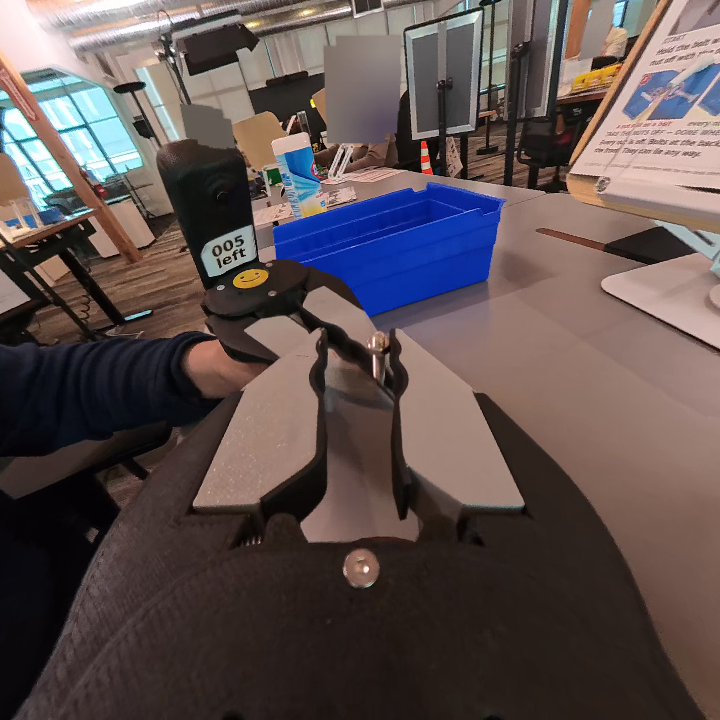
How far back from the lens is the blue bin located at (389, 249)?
35cm
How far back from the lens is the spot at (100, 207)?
400cm
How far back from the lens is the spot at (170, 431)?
43cm
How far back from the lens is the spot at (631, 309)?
31cm
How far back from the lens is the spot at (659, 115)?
25cm
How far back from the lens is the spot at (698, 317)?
28cm
